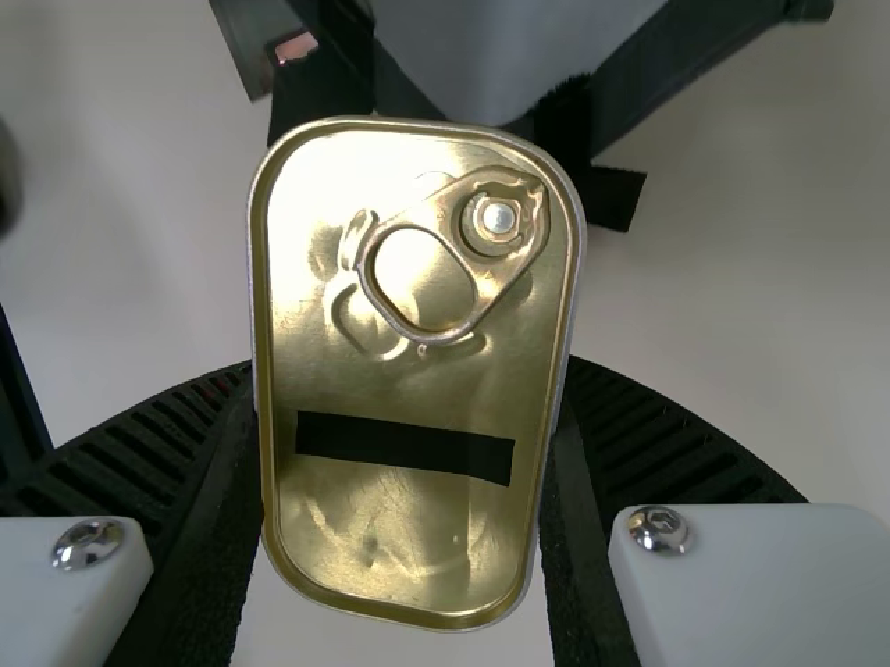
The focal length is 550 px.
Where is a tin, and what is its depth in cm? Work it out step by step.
Position in the image: (419, 528)
Opposite edges: (356, 613), (432, 123)
Size in pixels = √((432 - 356)² + (613 - 123)²) = 496 px
Actual size ≈ 8.9 cm
Distance = focal length · actual size / size in pixels = 550 · 8.9 / 496 = 9.9 cm
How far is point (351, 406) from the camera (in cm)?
9.5
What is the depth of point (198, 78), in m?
0.270
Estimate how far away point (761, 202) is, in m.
0.243
